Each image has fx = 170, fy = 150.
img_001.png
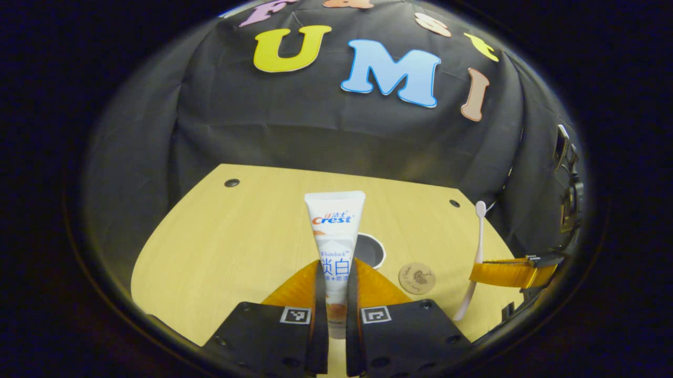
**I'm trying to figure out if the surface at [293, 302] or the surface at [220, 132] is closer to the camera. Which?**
The surface at [293, 302].

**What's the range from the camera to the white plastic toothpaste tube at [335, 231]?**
92 mm.

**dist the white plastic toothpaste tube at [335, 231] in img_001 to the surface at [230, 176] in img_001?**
619 mm.

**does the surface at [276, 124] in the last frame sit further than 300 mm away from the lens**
Yes.

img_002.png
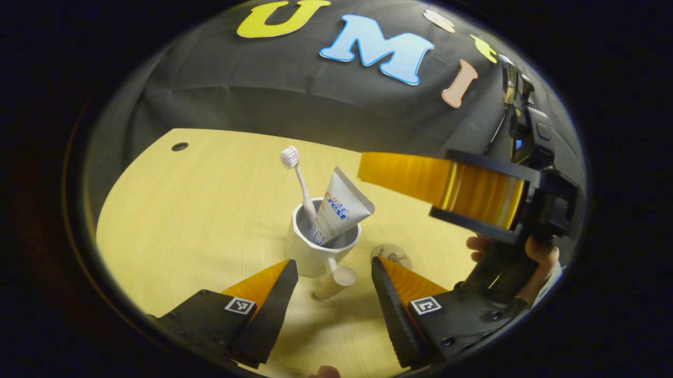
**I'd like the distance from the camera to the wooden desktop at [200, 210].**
229 mm.

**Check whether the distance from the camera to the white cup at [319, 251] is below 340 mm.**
Yes.

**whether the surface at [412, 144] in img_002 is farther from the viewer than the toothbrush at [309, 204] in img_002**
Yes.

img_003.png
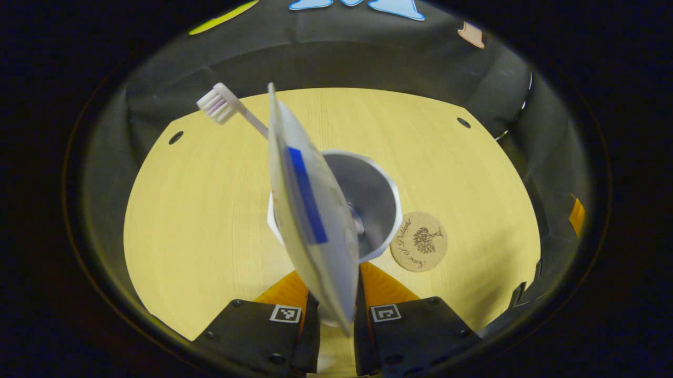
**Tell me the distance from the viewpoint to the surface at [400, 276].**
186 mm.

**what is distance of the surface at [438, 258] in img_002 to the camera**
339 mm.

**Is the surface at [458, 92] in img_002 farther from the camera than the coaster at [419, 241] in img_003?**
Yes.

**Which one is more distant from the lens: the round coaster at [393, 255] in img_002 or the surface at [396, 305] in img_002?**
The round coaster at [393, 255] in img_002.

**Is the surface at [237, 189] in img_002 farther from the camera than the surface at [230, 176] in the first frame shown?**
No.

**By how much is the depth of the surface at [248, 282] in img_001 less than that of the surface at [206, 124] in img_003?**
76 mm.

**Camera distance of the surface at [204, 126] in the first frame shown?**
509 mm.

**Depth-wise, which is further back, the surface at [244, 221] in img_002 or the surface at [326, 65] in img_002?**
The surface at [326, 65] in img_002.

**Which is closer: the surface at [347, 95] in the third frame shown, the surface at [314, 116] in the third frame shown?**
The surface at [314, 116] in the third frame shown.

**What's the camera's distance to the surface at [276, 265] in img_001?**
284 mm.

